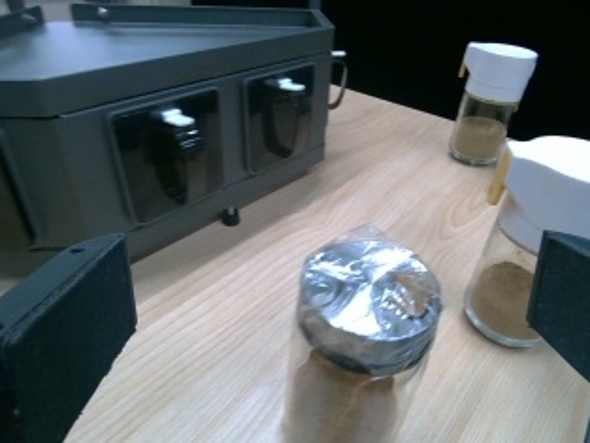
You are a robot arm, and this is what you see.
Say the depth of the rack at pixel (102, 117). Measure in inches. A rough figure will do. Answer: 9 inches
Calculate the distance from the rack at pixel (102, 117) to the surface at (336, 200). Measure in inches. A rough figure will do. Answer: 9 inches
Find the depth of the surface at (458, 413). Measure in inches. A rough figure will do. Answer: 9 inches
Tell me how far into the scene the surface at (336, 200) sits, measured from the camera. Measure in inches. A rough figure will do. Answer: 16 inches
Which one is closer up, the surface at (462, 304) or the surface at (270, 195)? Answer: the surface at (462, 304)
Which object lies further away from the lens, the surface at (308, 368) or the surface at (413, 415)? Answer: the surface at (413, 415)
